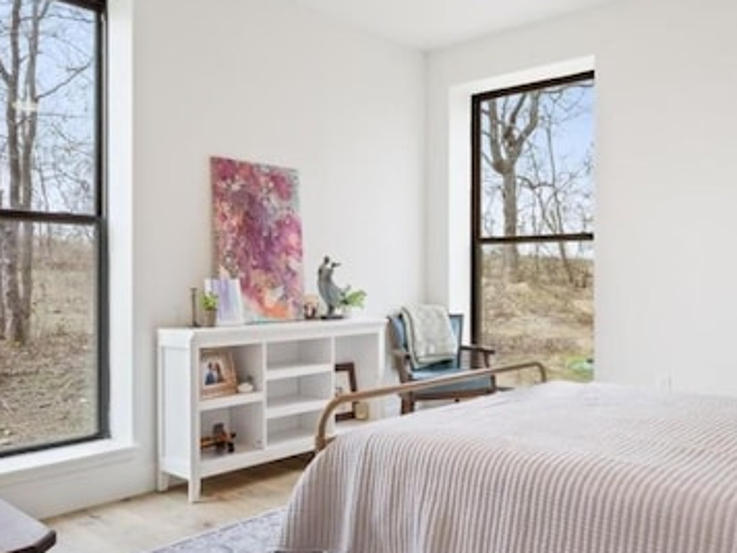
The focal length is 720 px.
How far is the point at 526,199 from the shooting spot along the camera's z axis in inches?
197

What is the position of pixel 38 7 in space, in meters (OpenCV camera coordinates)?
(-1.54, -1.27, 3.60)

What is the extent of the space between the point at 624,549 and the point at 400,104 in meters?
3.91

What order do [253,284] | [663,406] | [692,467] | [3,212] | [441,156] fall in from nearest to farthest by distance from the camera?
[692,467]
[663,406]
[3,212]
[253,284]
[441,156]

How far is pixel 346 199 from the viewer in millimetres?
4739

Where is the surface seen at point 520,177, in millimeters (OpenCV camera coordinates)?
(1095, -710, 5059)

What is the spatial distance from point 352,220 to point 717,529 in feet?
11.4

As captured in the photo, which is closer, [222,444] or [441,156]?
[222,444]

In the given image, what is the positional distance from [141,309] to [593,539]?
2634 mm

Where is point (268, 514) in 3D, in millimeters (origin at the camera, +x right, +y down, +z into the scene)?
(-440, 1073, 3351)

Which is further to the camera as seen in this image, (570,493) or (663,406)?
(663,406)

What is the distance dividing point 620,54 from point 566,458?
302cm

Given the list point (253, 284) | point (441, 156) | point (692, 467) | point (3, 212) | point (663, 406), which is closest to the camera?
point (692, 467)

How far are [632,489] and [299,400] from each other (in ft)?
8.96

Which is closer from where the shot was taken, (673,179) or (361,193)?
(673,179)

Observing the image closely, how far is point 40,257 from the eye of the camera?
3.60m

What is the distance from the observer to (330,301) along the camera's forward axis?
439 cm

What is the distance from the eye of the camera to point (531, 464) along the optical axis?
77.0 inches

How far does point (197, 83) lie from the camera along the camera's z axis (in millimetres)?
3936

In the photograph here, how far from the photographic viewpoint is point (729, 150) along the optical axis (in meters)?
3.69

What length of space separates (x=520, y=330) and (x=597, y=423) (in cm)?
271

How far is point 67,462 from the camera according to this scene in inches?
137

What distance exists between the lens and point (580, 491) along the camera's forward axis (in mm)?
1816
